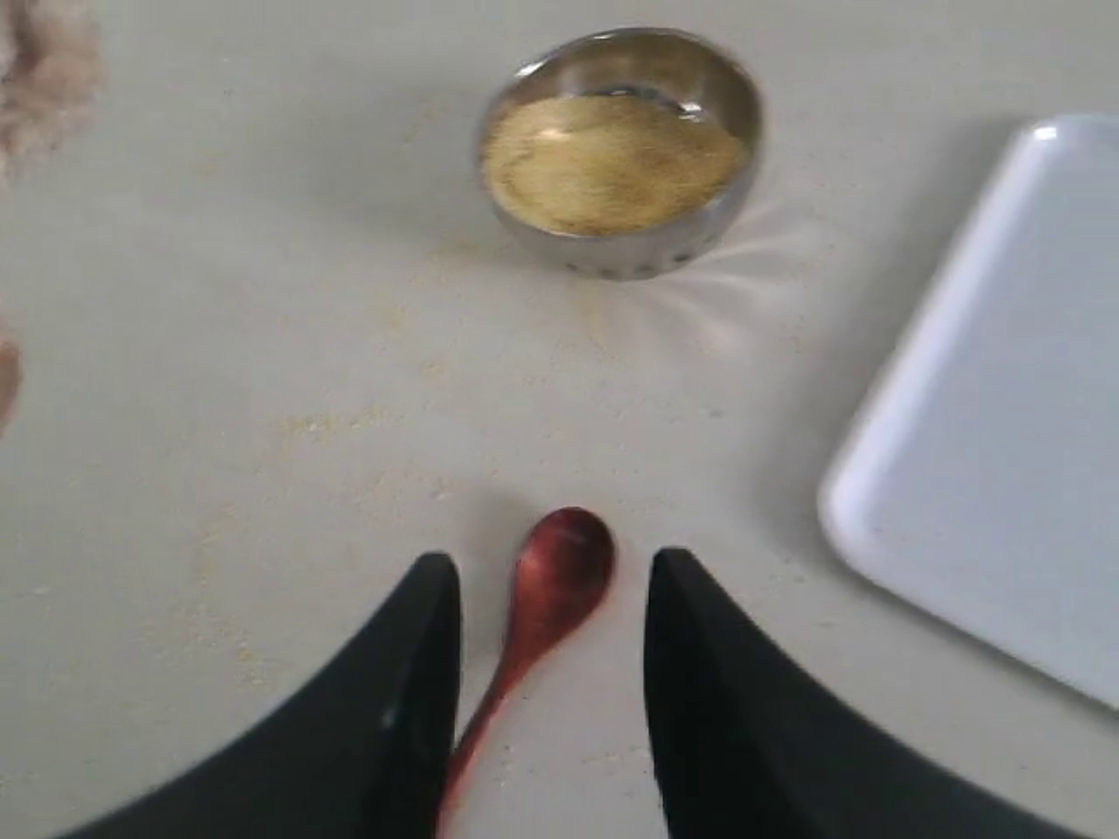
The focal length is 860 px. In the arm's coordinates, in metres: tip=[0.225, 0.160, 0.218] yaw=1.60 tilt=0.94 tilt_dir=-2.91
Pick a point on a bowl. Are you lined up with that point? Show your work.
Bowl: pixel (670, 69)
Spot straight below the gripper: (706, 803)
Error right in the image ≈ 0.016 m (measured parallel to the ground, though from here the point appears left of the landing spot)
Error up in the image ≈ 0.330 m
Image right, in the arm's axes = (cos(yaw), sin(yaw)) = (cos(1.60), sin(1.60)) = (-0.029, 1.000)
Image up, in the arm's axes = (-sin(yaw), cos(yaw)) = (-1.000, -0.029)
Move = error right · image right + error up · image up = 0.016 · (-0.029, 1.000) + 0.330 · (-1.000, -0.029) = (-0.330, 0.006) m
Goal = tip + move = (0.225, 0.160) + (-0.330, 0.006) = (-0.105, 0.166) m
Length of the move = √((-0.330)² + 0.006²) = 0.330 m
Lined up (within 0.02 m)? 0.330 ≥ 0.02, so no
